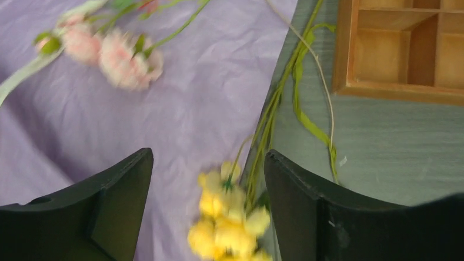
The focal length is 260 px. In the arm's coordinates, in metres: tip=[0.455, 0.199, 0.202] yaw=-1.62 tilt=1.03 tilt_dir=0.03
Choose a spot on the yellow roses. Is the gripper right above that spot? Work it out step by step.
Yellow roses: at (227, 227)
Spot straight below the gripper: (226, 159)
Offset right in the image ≈ 0.003 m
Offset up in the image ≈ -0.070 m
Image right, in the arm's axes = (cos(yaw), sin(yaw)) = (cos(-1.62), sin(-1.62)) = (-0.049, -0.999)
Image up, in the arm's axes = (-sin(yaw), cos(yaw)) = (0.999, -0.049)
Move = offset right × image right + offset up × image up = 0.003 × (-0.049, -0.999) + (-0.070) × (0.999, -0.049) = (-0.070, 0.000) m
Target = tip + move = (0.455, 0.199) + (-0.070, 0.000) = (0.385, 0.199) m
Distance to move = √((-0.070)² + 0.000²) = 0.070 m
Lined up (within 0.02 m)? 0.070 ≥ 0.02, so no
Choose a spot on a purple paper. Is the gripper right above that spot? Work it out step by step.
Purple paper: at (42, 115)
Spot straight below the gripper: (226, 159)
Offset right in the image ≈ -0.259 m
Offset up in the image ≈ 0.061 m
Image right, in the arm's axes = (cos(yaw), sin(yaw)) = (cos(-1.62), sin(-1.62)) = (-0.049, -0.999)
Image up, in the arm's axes = (-sin(yaw), cos(yaw)) = (0.999, -0.049)
Move = offset right × image right + offset up × image up = -0.259 × (-0.049, -0.999) + 0.061 × (0.999, -0.049) = (0.074, 0.256) m
Target = tip + move = (0.455, 0.199) + (0.074, 0.256) = (0.529, 0.455) m
Distance to move = √(0.074² + 0.256²) = 0.266 m
Lined up (within 0.02 m)? 0.266 ≥ 0.02, so no
